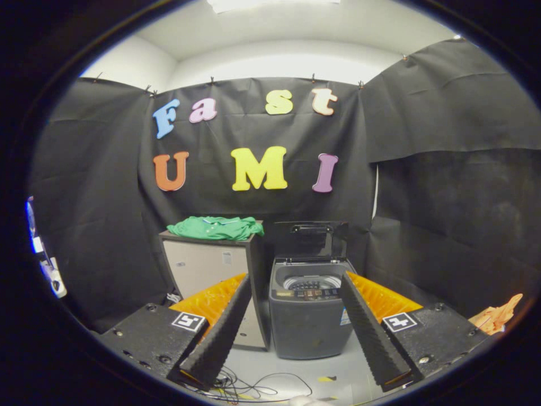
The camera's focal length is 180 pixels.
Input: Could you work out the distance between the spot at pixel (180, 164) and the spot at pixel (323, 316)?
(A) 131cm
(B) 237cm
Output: (A) 131cm
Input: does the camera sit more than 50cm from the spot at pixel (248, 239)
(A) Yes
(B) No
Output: (A) Yes
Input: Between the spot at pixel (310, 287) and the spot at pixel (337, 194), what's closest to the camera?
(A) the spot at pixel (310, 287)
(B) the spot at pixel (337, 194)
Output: (A) the spot at pixel (310, 287)
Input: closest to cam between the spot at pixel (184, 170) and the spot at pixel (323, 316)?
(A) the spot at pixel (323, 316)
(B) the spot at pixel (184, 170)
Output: (A) the spot at pixel (323, 316)
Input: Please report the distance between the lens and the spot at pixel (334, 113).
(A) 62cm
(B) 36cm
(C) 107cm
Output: (C) 107cm
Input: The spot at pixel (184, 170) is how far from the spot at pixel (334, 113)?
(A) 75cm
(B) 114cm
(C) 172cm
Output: (B) 114cm
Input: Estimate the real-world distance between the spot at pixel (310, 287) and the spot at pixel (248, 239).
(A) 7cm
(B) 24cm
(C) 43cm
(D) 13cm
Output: (C) 43cm
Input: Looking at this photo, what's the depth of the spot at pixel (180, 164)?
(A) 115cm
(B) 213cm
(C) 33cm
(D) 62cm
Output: (A) 115cm
